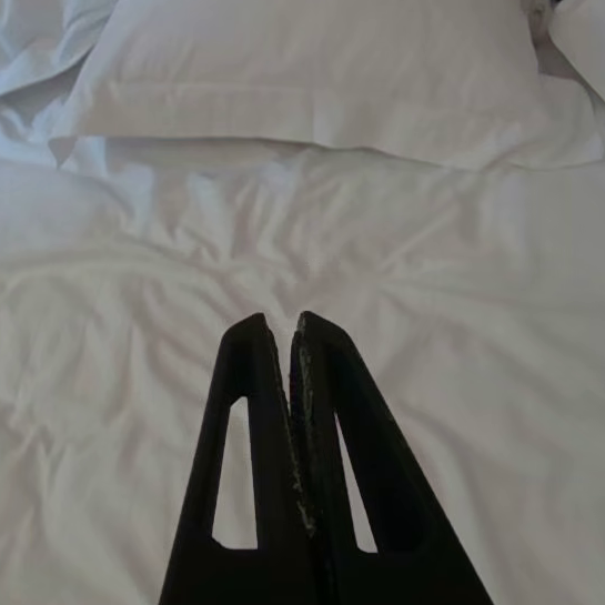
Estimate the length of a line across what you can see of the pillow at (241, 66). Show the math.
Actual span ≈ 40.2 cm
Endpoints: (83, 66), (536, 66)
Span in pixels = 536 - 83 = 453 px
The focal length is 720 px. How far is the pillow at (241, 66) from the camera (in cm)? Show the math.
Distance = focal length * actual span / span in pixels = 720 * 40.2 / 453 = 63.9 cm
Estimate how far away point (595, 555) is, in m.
0.421
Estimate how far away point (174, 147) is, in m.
0.690
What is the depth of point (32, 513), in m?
0.484
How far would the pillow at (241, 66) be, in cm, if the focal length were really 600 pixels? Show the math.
Distance = focal length * actual span / span in pixels = 600 * 40.2 / 453 = 53.2 cm
